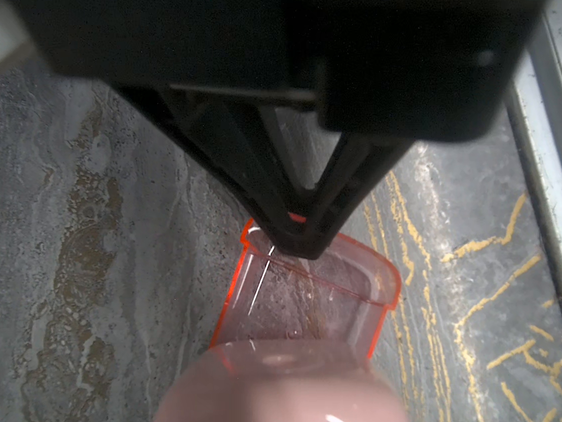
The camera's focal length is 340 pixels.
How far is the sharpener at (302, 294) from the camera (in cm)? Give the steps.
True size: about 6.7 cm
Edges: (231, 283), (392, 309)
Apparent size = sqrt((392 - 231)^2 + (309 - 283)^2) = 163 px
Depth = focal length * true size / apparent size = 340 * 6.7 / 163 = 14.0 cm
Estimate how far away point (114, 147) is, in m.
0.151
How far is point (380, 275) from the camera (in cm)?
13.7
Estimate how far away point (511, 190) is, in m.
0.134
